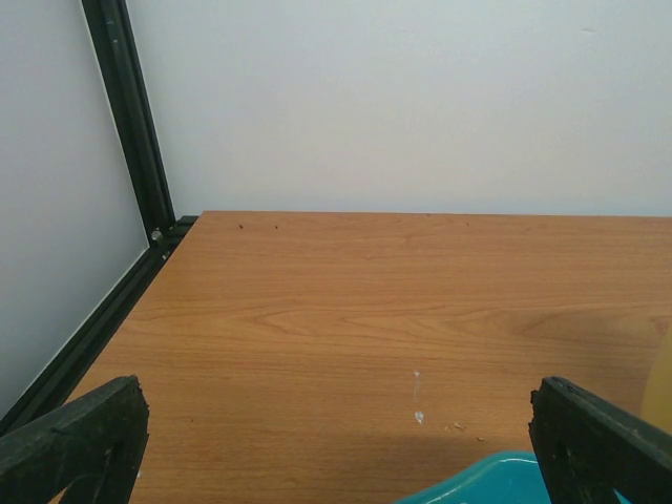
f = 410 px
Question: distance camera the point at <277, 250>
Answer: The camera is 0.422 meters from the point at <277, 250>.

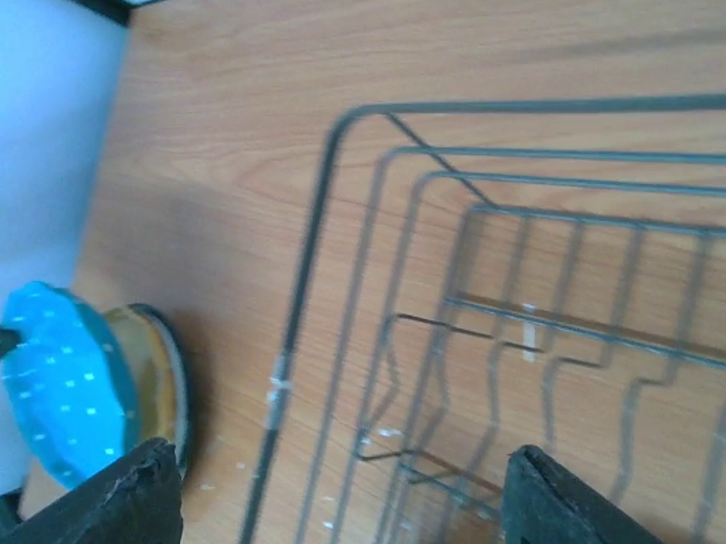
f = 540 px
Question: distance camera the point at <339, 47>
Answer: The camera is 0.445 meters from the point at <339, 47>.

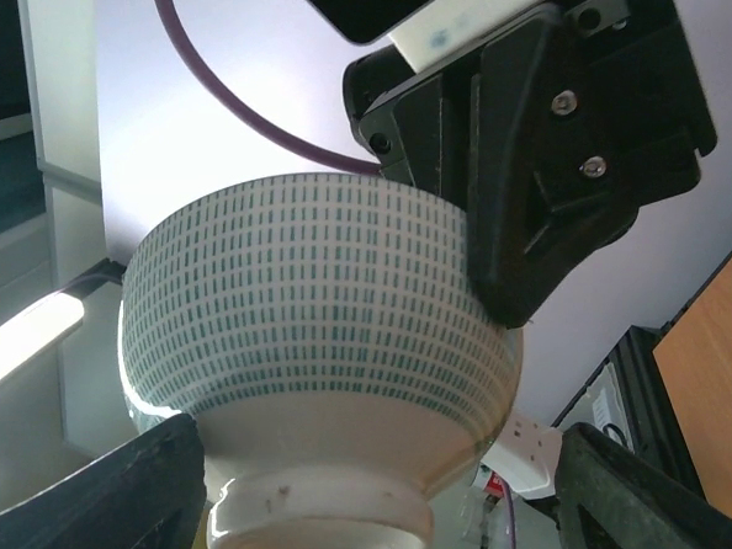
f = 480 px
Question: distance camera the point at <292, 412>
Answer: The camera is 0.091 meters from the point at <292, 412>.

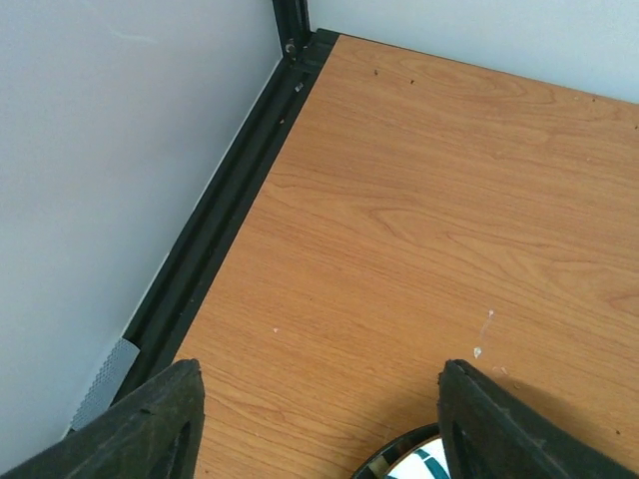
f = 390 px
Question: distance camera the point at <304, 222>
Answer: The camera is 0.357 meters from the point at <304, 222>.

